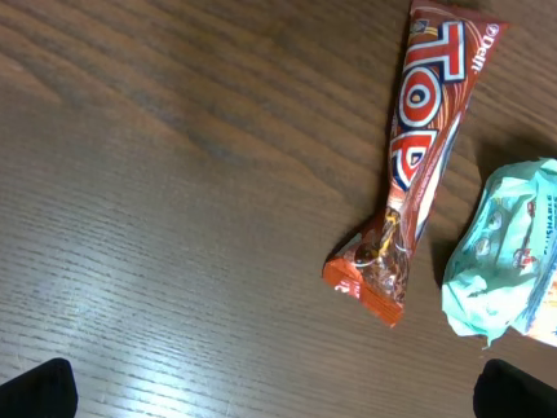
camera range to the teal packet at pixel (496, 263) ... 0.25 m
measured depth of the orange packet at pixel (454, 36) ... 0.21 m
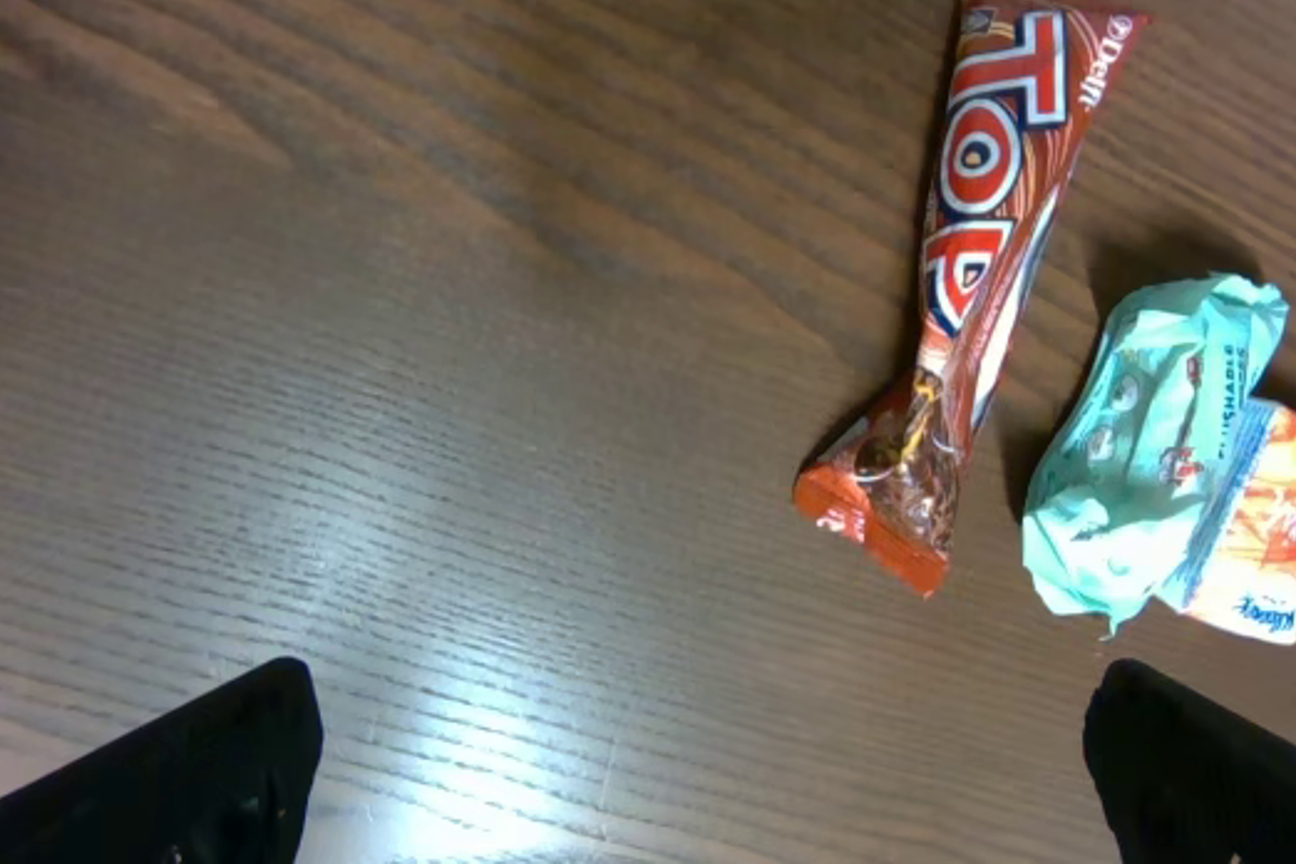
camera range to the teal packet ... 0.24 m
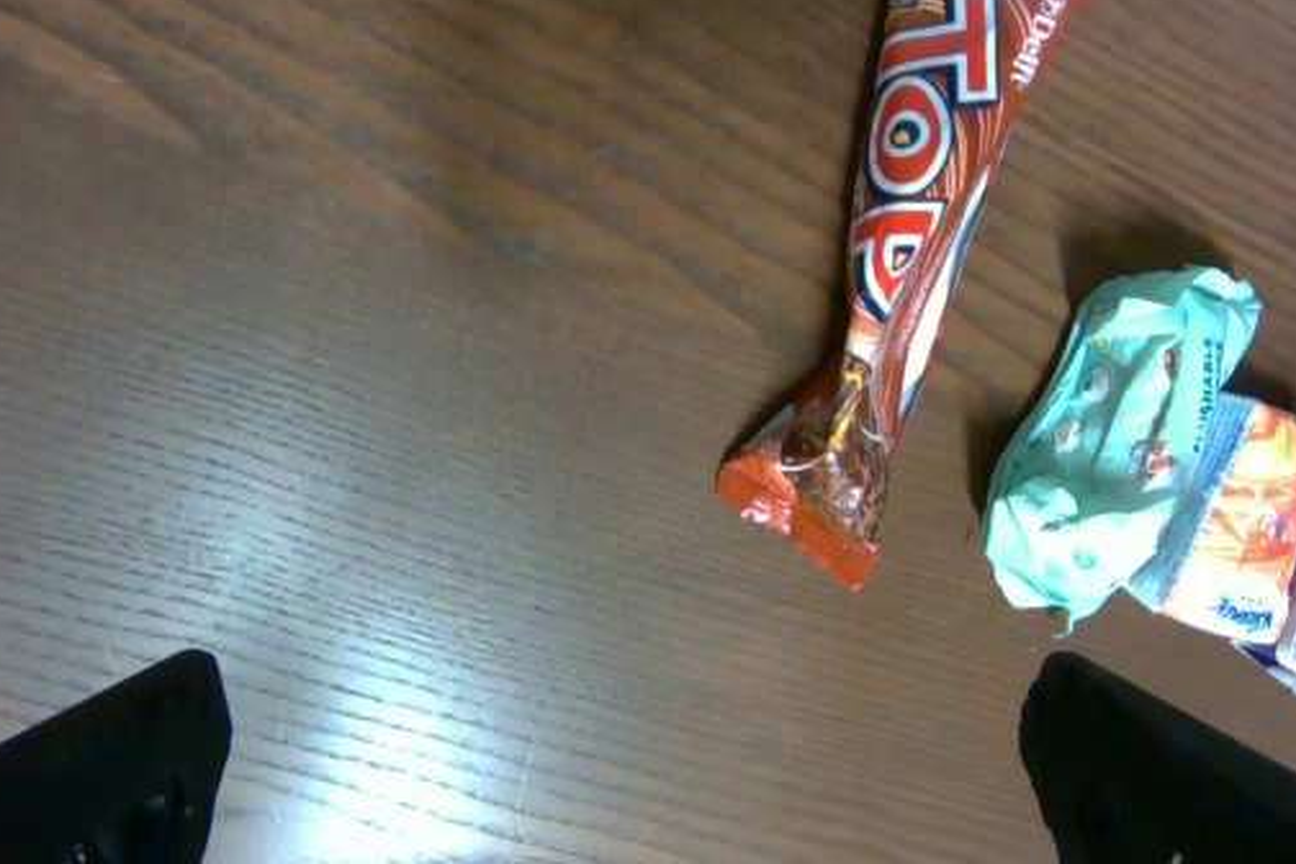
camera range to the red snack bag ... 0.21 m
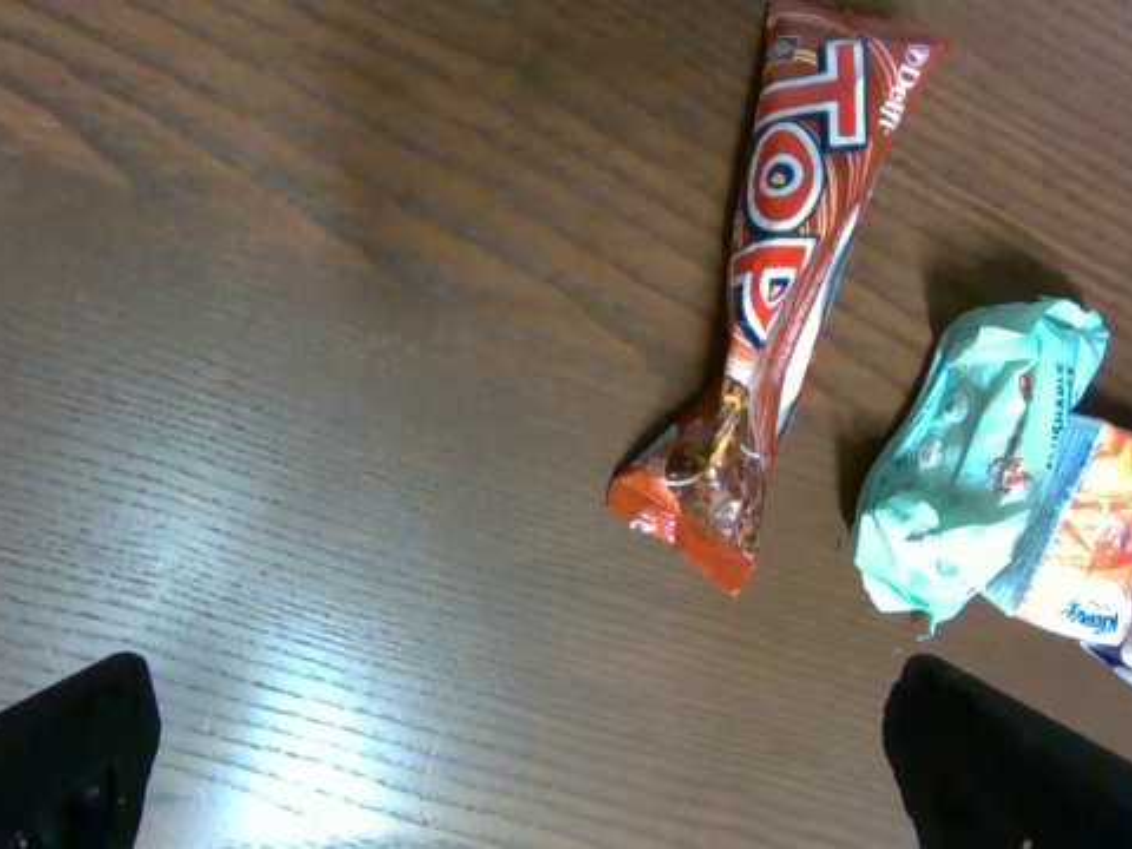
camera range to the teal packet at pixel (956, 482) ... 0.24 m
